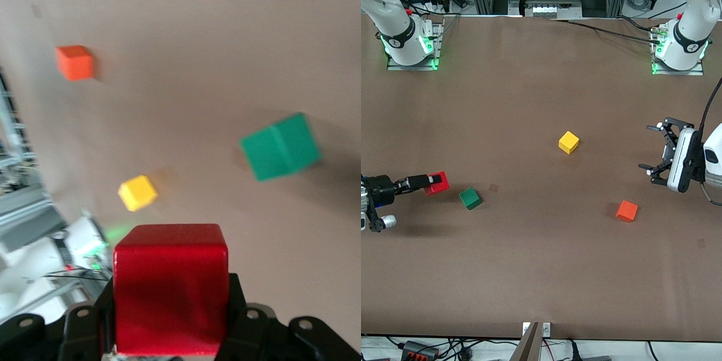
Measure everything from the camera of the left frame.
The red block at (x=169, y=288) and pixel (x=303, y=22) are 24.9 centimetres apart.
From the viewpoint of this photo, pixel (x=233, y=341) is 9.3 centimetres away.
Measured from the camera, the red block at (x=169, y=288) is 12.6 centimetres away.
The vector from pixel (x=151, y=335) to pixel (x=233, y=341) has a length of 4.7 centimetres.
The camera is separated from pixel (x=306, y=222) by 32.6 centimetres.
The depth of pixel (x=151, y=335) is 12.6 centimetres.
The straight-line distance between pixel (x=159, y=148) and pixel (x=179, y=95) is 12.5 centimetres.
